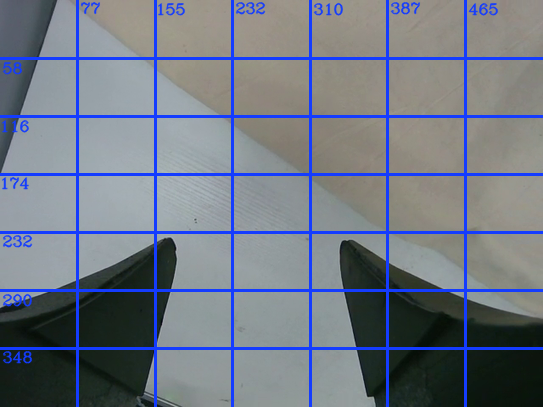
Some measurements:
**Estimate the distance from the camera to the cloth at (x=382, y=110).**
299mm.

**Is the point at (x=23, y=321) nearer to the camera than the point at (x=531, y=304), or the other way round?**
The point at (x=23, y=321).

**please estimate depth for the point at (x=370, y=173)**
316mm.

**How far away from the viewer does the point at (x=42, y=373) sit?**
63mm.

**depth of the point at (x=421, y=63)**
287mm.

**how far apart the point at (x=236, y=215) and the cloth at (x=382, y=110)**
168mm.

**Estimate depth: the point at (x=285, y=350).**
379mm.

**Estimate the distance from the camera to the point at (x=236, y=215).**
330mm.

